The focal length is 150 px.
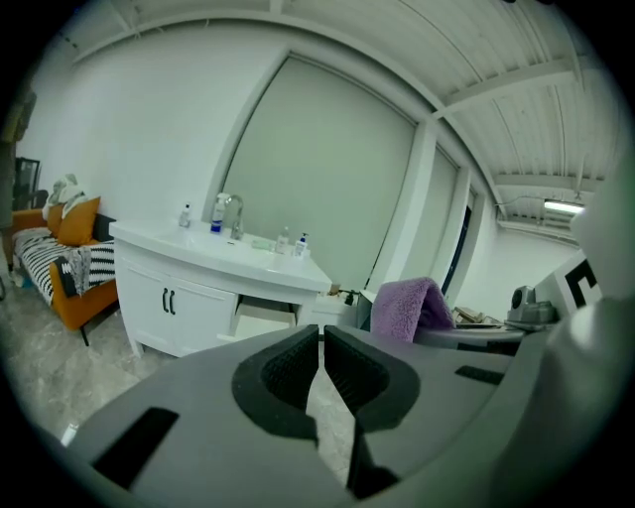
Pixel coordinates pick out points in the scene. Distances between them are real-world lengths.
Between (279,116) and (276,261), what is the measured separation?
1145 mm

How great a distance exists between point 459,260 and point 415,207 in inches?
73.84

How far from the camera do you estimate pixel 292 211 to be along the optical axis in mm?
1158

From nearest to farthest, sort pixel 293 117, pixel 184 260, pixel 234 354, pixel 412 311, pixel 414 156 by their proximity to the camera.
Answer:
pixel 234 354, pixel 412 311, pixel 184 260, pixel 293 117, pixel 414 156

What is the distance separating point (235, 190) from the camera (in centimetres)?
99.1

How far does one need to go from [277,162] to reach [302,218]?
0.487 meters

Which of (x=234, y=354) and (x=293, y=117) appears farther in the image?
(x=293, y=117)

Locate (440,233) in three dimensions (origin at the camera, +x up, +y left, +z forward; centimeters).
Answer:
(25.7, -167.4, 175.6)

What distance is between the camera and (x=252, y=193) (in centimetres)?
103.5

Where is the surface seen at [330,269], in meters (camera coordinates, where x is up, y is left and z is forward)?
(-0.163, -0.105, 1.395)

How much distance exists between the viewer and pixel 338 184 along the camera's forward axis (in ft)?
3.982

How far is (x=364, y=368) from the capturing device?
0.205ft

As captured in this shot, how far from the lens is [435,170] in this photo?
1.487m

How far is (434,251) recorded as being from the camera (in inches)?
70.44

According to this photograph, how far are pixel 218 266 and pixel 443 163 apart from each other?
259.8 cm

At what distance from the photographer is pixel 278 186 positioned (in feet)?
3.531

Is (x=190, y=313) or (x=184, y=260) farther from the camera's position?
(x=190, y=313)

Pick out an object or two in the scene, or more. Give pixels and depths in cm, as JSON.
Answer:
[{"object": "cloth", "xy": [407, 309], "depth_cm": 8.4}, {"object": "faucet", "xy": [237, 232], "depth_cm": 83.0}]
